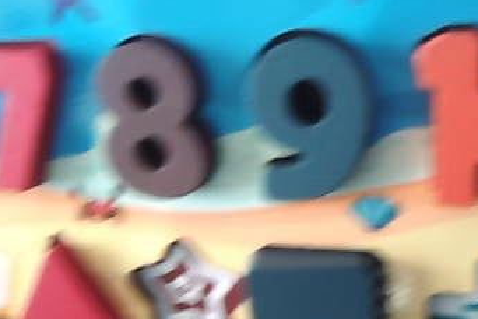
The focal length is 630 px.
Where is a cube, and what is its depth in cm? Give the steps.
Location: (316, 308)
Edge pixels: (252, 309), (387, 309)
Span in pixels = 387 − 252 = 135 px
Real span ≈ 3.5 cm
Depth = focal length × real span ÷ span in pixels = 630 × 3.5 ÷ 135 = 16.3 cm
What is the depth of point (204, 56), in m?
0.152
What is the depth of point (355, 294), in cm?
15.8
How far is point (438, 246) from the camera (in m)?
0.156
